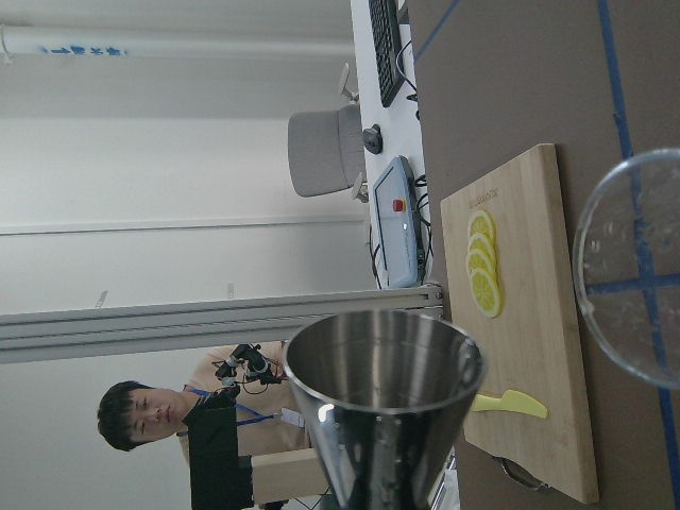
the surface at <218, 232> observed depth	268cm.
the surface at <533, 65> distance from viewpoint	50cm.
the surface at <504, 252> or the surface at <605, 326> farther away	The surface at <504, 252>.
range the surface at <504, 252> to the surface at <302, 134>	197cm.
nearer of the surface at <302, 134> and the surface at <438, 56>	The surface at <438, 56>.
